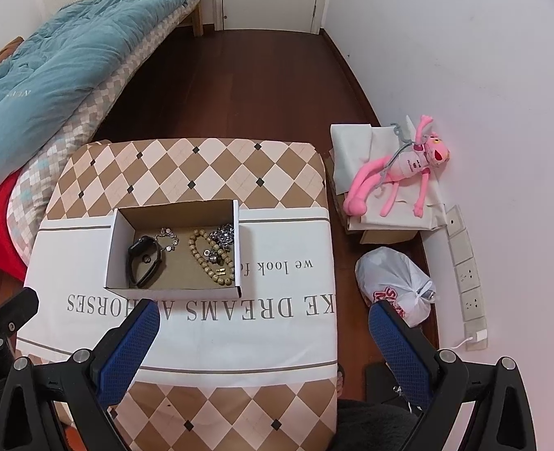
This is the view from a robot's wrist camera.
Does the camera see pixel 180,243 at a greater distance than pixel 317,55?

no

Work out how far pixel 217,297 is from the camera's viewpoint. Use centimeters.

Pixel 217,297 has a depth from the camera of 32.7 centimetres.

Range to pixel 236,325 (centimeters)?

By my estimate, pixel 236,325 is 32.9 centimetres from the camera.

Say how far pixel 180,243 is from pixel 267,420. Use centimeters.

distance from pixel 180,243 to pixel 267,420 is roughly 29.6 centimetres

